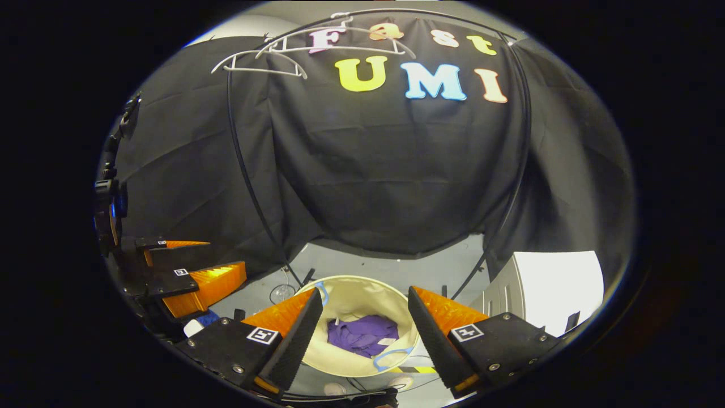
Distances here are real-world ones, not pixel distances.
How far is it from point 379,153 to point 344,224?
0.63 m

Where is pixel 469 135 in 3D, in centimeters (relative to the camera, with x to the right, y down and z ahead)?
(56.9, -44.6, 79.4)

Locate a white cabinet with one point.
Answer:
(558, 289)

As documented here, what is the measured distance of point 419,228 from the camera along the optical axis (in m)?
1.21

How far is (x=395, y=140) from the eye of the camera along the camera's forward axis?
903mm

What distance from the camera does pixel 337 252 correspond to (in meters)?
1.50

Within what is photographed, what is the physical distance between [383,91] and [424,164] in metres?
0.51

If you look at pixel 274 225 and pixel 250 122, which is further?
pixel 274 225

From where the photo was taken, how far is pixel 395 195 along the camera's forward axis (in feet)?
3.55

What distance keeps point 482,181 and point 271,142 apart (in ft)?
4.66

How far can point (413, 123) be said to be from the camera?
2.742ft

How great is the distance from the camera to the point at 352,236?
1.37 m

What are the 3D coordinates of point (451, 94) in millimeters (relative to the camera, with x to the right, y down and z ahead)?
(463, -684, 700)

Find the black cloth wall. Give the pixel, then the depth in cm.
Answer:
(397,169), 98.6 cm

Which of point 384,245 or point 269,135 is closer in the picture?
point 269,135

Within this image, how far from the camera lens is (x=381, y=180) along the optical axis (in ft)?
3.43

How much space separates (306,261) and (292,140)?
1.10 metres

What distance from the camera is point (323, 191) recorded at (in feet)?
3.82
